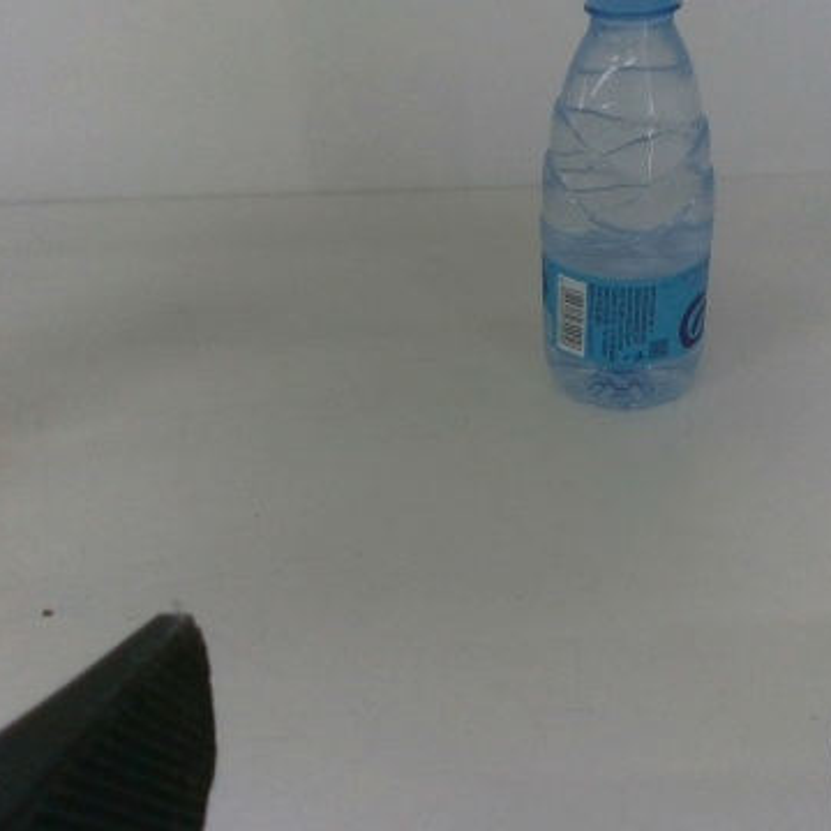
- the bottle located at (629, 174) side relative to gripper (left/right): right
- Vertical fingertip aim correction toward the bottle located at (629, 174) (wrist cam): up
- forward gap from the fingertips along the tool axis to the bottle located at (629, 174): 270 mm
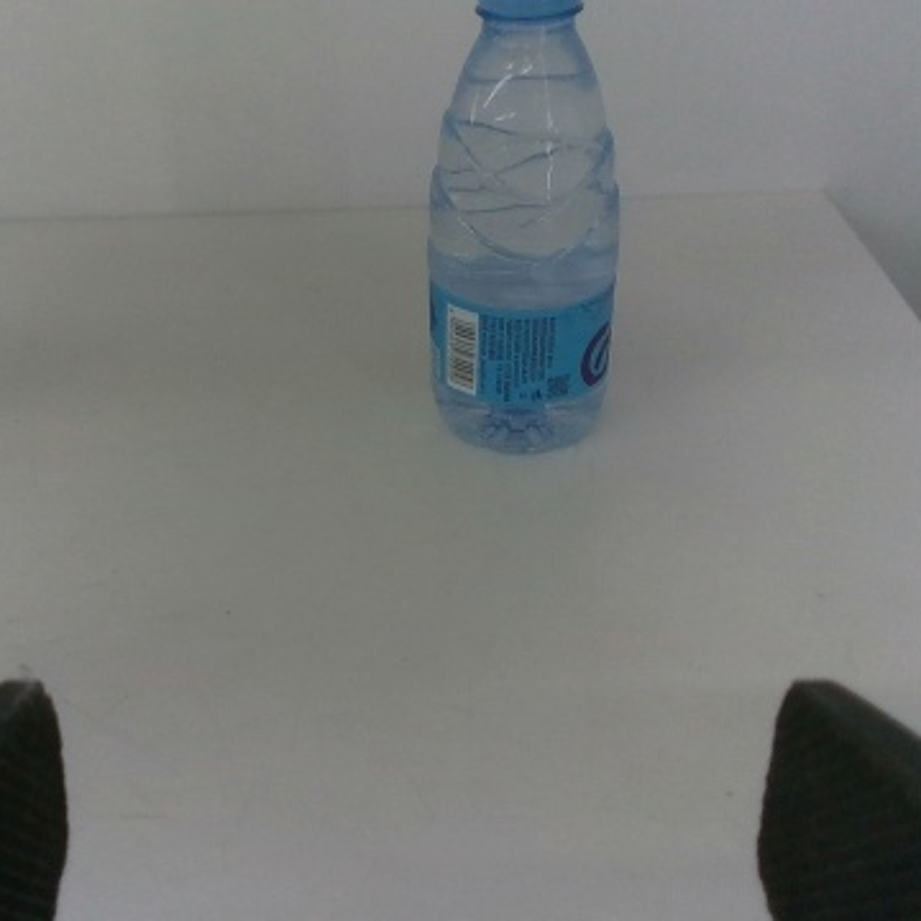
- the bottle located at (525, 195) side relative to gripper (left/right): right
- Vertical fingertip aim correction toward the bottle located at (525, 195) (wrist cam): up
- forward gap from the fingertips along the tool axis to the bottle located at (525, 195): 271 mm
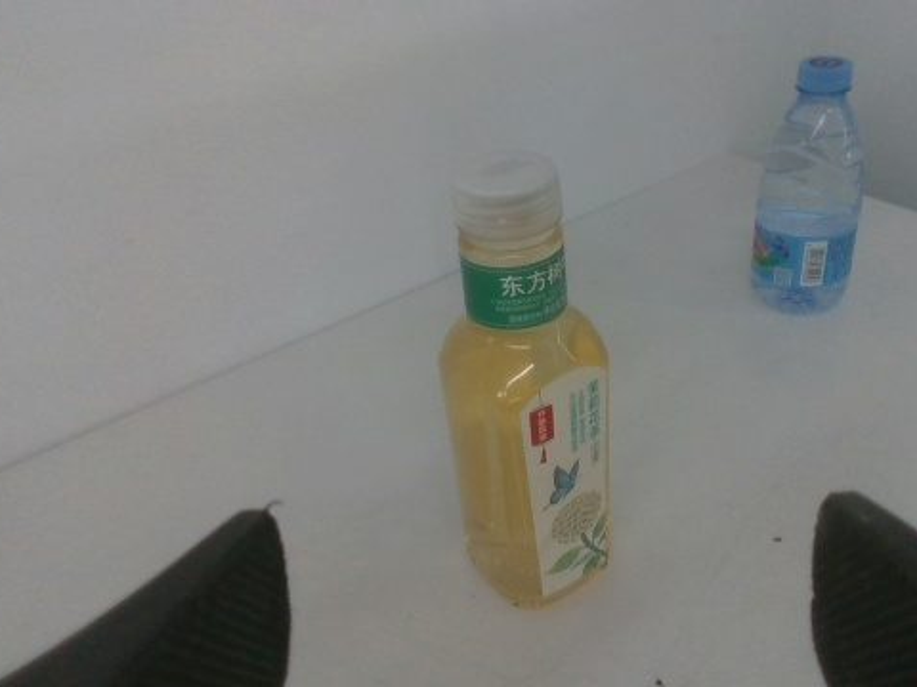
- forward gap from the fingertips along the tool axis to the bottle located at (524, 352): 213 mm
